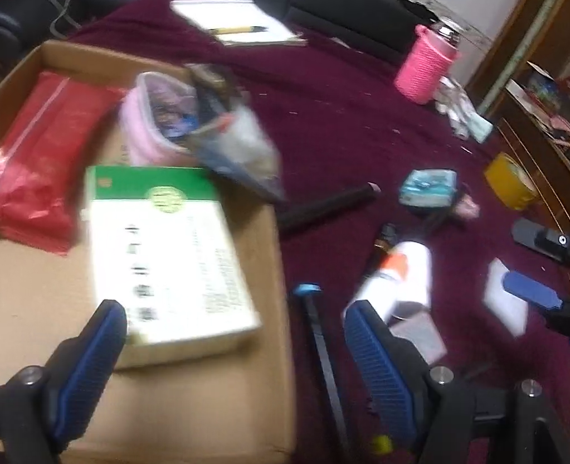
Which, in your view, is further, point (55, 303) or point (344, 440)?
point (344, 440)

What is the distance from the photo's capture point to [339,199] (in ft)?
0.984

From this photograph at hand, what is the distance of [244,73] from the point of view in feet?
1.335

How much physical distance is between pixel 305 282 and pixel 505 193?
48.6cm

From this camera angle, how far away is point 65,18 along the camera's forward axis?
918mm

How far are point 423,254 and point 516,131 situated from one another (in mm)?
1378

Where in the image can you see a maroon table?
(349,126)

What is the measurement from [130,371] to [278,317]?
8.3 cm

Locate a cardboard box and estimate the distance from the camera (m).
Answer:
(14, 314), 0.136 m

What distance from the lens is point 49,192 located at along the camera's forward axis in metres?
0.160

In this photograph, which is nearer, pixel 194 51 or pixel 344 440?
pixel 344 440

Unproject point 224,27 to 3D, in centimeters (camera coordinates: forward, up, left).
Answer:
(47.6, 33.0, 8.8)

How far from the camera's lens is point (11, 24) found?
2.294 feet

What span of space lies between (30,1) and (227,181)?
1306mm

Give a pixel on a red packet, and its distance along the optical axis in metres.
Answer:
[36, 153], 0.165 metres

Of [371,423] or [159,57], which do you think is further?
[159,57]

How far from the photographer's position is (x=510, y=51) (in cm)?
135.1

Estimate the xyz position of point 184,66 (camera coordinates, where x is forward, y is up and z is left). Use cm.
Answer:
(36.0, 19.7, 11.5)

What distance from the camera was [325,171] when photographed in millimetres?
341

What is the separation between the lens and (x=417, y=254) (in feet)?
0.902
